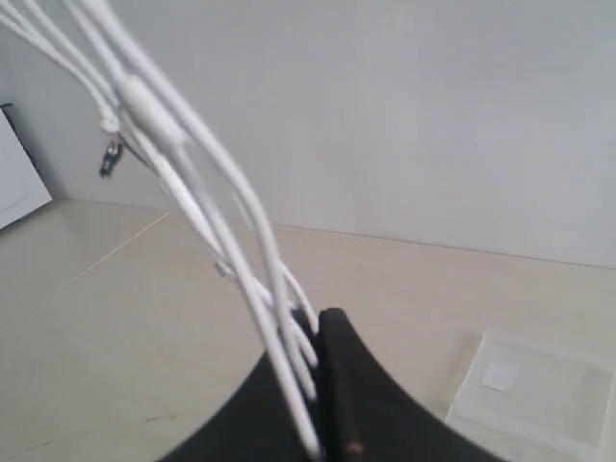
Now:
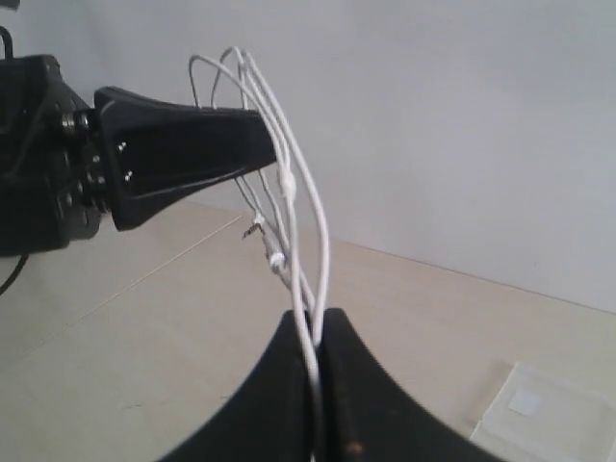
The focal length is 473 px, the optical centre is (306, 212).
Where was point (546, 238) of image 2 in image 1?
[502, 189]
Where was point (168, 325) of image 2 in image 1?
[85, 342]
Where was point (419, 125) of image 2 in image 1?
[352, 77]
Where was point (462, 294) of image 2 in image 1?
[417, 264]
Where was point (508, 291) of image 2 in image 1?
[466, 255]
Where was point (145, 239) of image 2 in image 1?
[60, 247]
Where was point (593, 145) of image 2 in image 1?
[547, 74]
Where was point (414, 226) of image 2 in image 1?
[358, 196]
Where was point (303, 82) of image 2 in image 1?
[217, 42]
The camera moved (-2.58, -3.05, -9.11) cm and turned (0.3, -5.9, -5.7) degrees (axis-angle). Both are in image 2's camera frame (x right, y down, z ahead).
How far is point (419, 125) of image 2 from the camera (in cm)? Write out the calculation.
In image 1: (352, 77)
Lens distortion: small
With the camera's turn undone = (352, 77) rotated by (-0.3, 5.9, 5.7) degrees = (415, 85)
Shift in y = 85 - 125 = -40 px
Pixels from centre = 85 - 212 = -127 px
Depth = (focal length * move down - pixels from centre * move ahead) / shift = (473 * (-3.05) - (-127) * (-9.11)) / (-40) = (-1442.65 - 1156.97) / (-40) = -2599.62 / (-40) = 65.0 cm
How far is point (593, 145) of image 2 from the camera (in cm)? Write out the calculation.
In image 1: (547, 74)
Lens distortion: small
With the camera's turn undone = (547, 74) rotated by (-0.3, 5.9, 5.7) degrees = (625, 97)
Shift in y = 97 - 145 = -48 px
Pixels from centre = 97 - 212 = -115 px
Depth = (focal length * move down - pixels from centre * move ahead) / shift = (473 * (-3.05) - (-115) * (-9.11)) / (-48) = (-1442.65 - 1047.65) / (-48) = -2490.3 / (-48) = 51.9 cm
